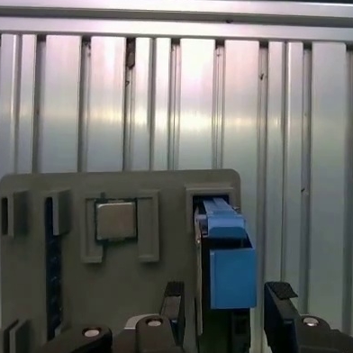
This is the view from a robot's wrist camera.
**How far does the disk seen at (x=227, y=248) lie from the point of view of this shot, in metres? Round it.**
0.16 metres

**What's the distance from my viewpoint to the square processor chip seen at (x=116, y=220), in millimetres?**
297 millimetres

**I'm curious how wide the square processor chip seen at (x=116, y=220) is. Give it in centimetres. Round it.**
3 centimetres

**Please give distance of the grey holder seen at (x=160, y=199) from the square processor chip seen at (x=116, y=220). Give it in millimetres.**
40 millimetres

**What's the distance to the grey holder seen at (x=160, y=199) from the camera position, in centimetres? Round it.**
31 centimetres

